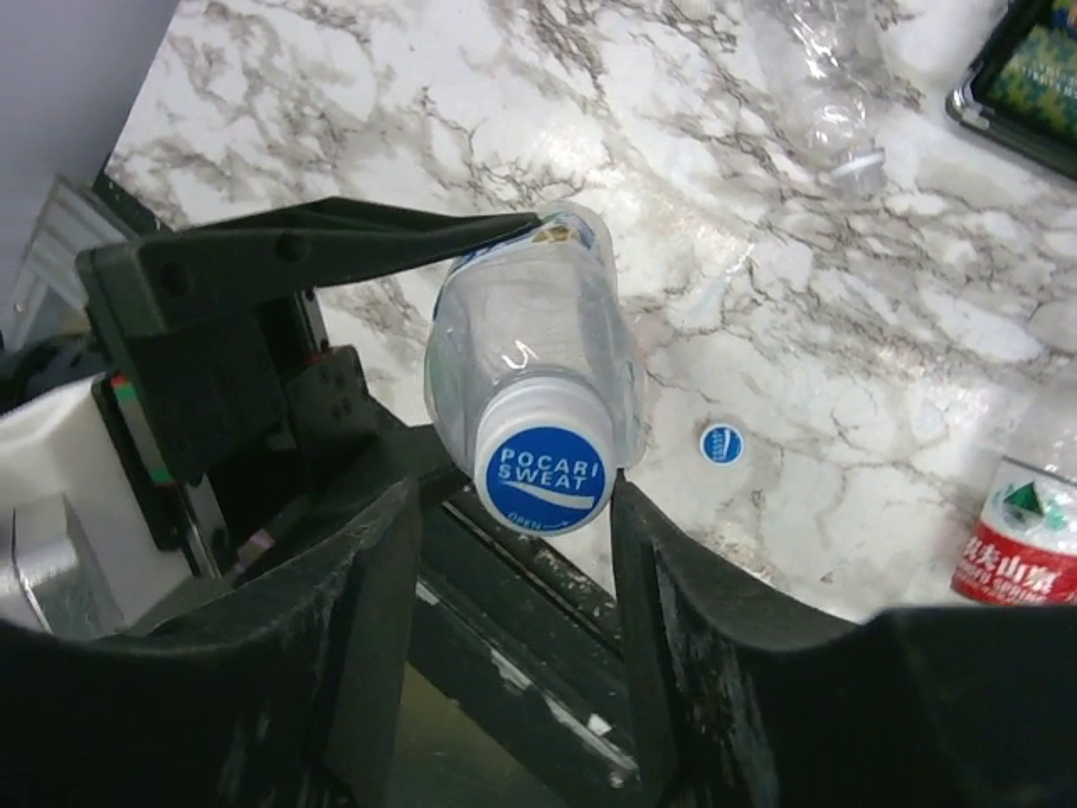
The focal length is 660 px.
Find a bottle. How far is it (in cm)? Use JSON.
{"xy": [532, 361], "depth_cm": 16.2}
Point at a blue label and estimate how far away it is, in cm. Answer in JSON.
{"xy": [544, 475], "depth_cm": 13.6}
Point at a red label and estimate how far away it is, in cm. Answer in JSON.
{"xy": [1000, 571], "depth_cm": 36.3}
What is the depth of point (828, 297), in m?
0.426
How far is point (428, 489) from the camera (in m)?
0.214
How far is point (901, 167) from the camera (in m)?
0.408
